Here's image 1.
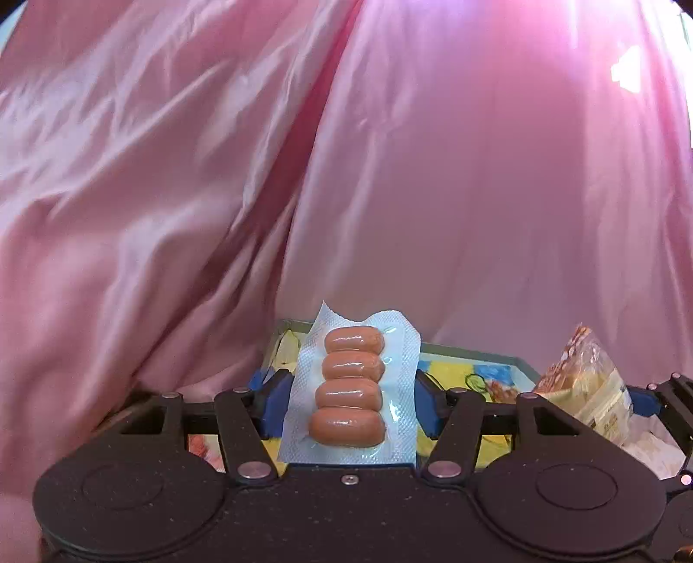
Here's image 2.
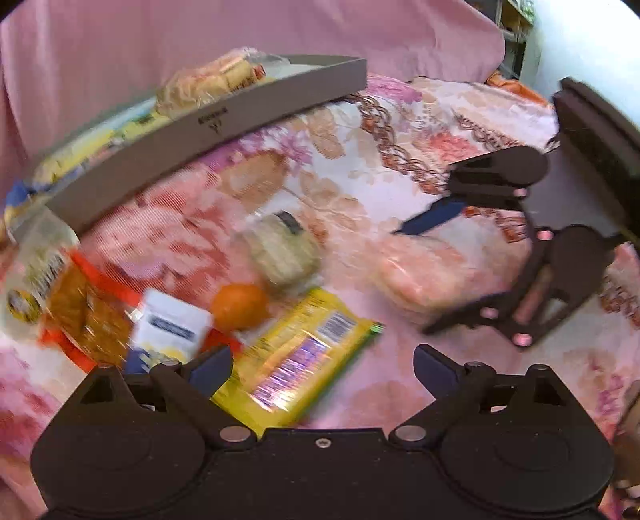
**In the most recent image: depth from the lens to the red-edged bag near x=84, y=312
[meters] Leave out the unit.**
0.134

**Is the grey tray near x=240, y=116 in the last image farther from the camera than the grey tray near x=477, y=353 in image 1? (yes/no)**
No

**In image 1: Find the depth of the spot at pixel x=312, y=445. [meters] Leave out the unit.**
0.124

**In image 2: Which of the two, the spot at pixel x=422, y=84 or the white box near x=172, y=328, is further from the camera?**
spot at pixel x=422, y=84

